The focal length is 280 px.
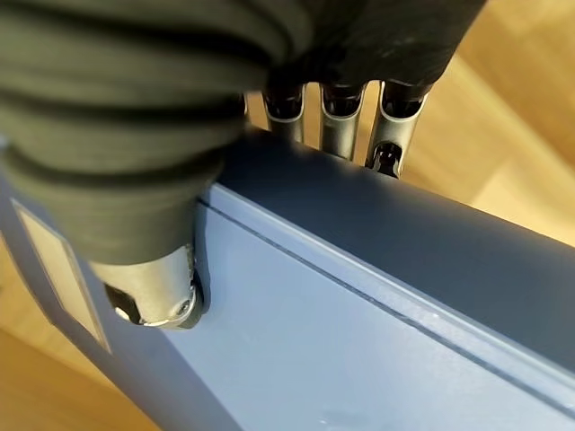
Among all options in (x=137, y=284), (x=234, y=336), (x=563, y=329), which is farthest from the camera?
(x=234, y=336)

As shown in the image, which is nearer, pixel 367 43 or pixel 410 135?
pixel 367 43

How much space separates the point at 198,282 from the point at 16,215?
14.9 cm

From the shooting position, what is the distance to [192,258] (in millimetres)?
92

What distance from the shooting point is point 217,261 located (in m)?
0.091

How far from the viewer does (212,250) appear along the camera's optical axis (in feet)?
0.294

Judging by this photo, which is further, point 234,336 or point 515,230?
point 234,336

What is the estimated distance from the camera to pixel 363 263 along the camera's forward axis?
6.5 centimetres

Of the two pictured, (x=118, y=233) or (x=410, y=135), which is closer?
(x=118, y=233)

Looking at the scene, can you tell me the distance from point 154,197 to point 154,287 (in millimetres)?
32

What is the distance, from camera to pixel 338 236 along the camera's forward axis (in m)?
0.069

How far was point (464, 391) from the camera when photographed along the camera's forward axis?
2.59 inches

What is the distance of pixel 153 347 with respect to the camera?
140 millimetres

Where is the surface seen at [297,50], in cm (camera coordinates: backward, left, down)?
(-6.5, -0.6, -4.1)

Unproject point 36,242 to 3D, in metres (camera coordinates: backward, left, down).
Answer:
(-0.175, 0.146, 0.009)

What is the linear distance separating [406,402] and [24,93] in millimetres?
108

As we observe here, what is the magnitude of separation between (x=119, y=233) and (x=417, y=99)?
10.9 centimetres

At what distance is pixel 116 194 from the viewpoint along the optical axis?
0.062m

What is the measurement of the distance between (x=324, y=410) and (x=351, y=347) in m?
0.033

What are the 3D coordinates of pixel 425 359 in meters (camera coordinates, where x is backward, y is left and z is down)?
(-0.067, -0.036, 0.031)

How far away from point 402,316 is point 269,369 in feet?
0.184

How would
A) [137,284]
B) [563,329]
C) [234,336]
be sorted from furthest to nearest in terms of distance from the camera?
[234,336] → [137,284] → [563,329]

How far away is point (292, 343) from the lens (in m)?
0.088
